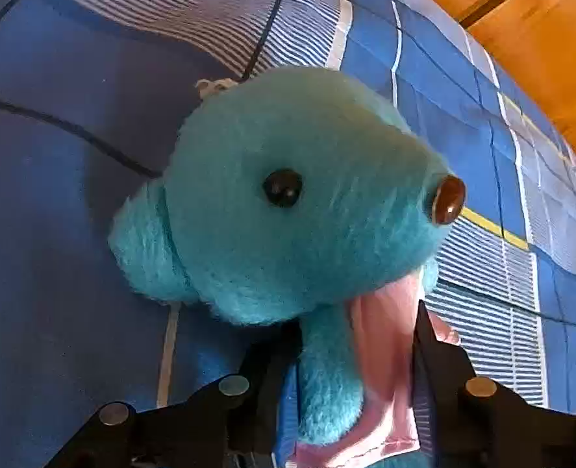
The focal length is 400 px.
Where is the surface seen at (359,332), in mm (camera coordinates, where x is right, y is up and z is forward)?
(17, -24, 93)

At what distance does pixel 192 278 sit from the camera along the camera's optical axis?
8.9 centimetres

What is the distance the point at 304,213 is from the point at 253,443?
0.153 feet

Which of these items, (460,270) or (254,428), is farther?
(460,270)

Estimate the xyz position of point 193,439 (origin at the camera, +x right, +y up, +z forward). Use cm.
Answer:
(-1.9, -3.8, 6.6)

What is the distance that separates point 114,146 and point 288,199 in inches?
2.43

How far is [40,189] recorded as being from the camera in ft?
0.303

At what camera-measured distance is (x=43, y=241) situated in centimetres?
9.0

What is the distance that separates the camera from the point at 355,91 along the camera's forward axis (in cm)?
9.2

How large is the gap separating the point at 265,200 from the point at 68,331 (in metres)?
0.059

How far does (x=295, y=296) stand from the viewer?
87 mm

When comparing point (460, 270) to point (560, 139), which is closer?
point (460, 270)

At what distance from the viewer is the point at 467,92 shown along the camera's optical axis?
0.255 metres

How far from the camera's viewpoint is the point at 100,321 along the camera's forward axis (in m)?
0.092

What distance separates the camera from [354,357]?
0.091 m

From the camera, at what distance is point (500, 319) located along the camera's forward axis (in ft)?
0.616

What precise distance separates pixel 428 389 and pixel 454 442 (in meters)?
0.015

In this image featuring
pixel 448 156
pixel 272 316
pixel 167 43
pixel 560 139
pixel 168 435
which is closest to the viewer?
pixel 168 435

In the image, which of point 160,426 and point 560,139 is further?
point 560,139

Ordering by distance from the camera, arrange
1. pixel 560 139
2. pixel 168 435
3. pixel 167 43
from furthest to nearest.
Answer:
pixel 560 139 > pixel 167 43 > pixel 168 435

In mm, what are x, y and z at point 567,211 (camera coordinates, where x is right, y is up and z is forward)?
(256, 17, 304)

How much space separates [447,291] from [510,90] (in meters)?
0.269

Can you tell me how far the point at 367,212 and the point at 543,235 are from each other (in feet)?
0.812
